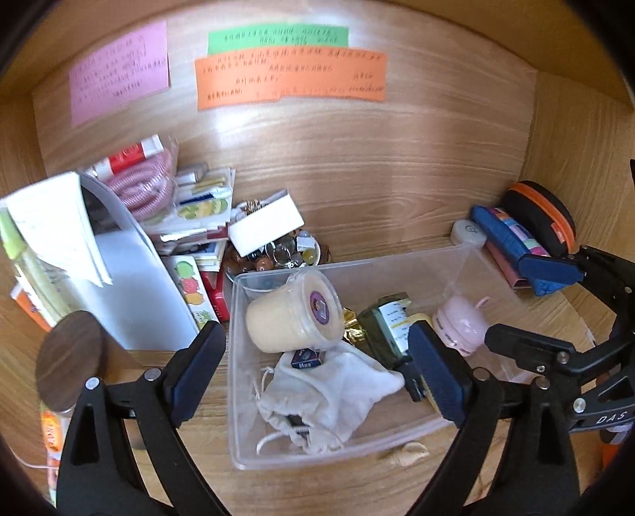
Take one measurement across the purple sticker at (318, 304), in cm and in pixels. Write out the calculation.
Actual size ~ 2.7 cm
Opposite edges: (314, 291), (324, 324)
Apparent size = sqrt((324 - 314)**2 + (324 - 291)**2) = 34 px
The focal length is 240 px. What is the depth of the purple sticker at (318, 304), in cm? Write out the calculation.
Distance = focal length * actual size / apparent size = 240 * 2.7 / 34 = 19.1 cm
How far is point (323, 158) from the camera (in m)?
0.267
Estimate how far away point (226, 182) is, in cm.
21.3
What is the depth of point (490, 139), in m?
0.280
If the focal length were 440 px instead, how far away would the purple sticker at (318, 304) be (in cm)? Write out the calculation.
Distance = focal length * actual size / apparent size = 440 * 2.7 / 34 = 34.9 cm
